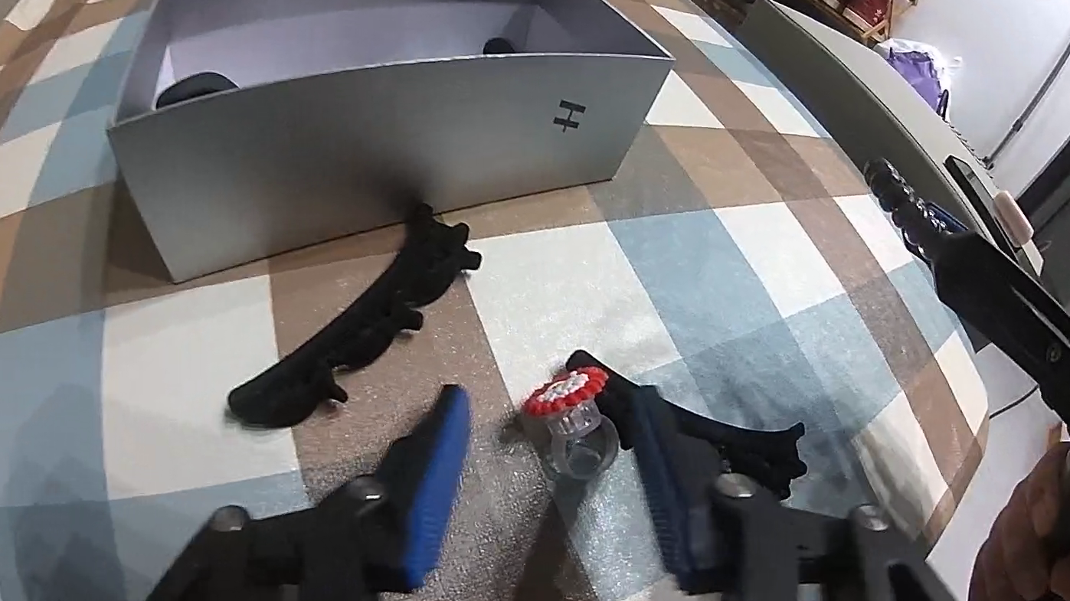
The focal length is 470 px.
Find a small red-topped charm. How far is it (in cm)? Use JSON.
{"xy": [567, 390], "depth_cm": 11.8}
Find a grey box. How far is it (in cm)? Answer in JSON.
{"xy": [367, 103], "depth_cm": 10.9}
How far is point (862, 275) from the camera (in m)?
0.234
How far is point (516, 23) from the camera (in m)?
0.212
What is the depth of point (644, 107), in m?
0.171
